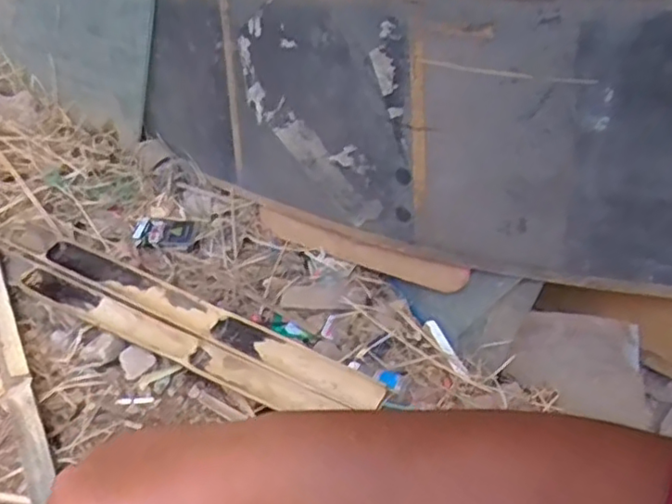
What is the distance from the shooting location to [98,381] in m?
1.003

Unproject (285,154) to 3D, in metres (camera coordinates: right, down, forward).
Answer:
(-0.086, -0.170, 1.106)

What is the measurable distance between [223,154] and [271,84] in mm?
237

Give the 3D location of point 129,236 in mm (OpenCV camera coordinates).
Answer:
(-380, -28, 1185)

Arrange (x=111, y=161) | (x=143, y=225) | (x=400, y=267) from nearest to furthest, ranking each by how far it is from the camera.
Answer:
(x=400, y=267) → (x=143, y=225) → (x=111, y=161)

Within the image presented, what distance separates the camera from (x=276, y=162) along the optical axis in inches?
44.71

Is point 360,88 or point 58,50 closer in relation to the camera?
point 360,88

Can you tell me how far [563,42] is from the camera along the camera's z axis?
0.709 meters

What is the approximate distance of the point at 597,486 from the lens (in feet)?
1.009

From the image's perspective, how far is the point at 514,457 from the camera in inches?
12.30

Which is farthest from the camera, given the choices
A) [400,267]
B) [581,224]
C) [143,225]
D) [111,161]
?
[111,161]

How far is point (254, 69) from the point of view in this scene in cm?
109.6

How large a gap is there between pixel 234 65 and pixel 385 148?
14.49 inches

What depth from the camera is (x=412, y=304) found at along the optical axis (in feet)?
3.458

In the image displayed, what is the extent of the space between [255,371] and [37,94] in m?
1.010

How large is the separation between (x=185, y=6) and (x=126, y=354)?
2.120 ft

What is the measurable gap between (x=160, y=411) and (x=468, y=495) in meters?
0.746

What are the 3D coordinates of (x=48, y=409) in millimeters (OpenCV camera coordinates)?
(-430, 236, 972)

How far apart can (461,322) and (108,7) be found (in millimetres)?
968

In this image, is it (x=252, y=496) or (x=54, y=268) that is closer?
(x=252, y=496)

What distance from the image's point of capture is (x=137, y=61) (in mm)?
1349

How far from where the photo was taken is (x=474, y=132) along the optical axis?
833mm

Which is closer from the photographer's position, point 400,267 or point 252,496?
point 252,496
